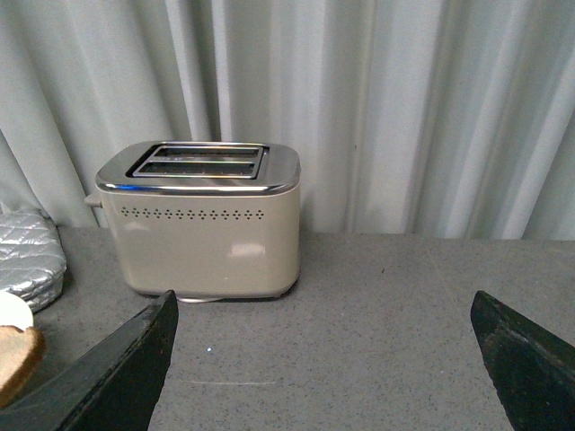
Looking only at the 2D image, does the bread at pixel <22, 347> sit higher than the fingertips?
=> No.
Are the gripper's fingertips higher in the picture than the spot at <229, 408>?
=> Yes.
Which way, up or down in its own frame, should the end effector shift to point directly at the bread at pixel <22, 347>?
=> Down.
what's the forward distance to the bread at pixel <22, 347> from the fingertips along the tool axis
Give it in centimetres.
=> 16 cm.
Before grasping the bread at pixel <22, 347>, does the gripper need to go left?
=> Yes.
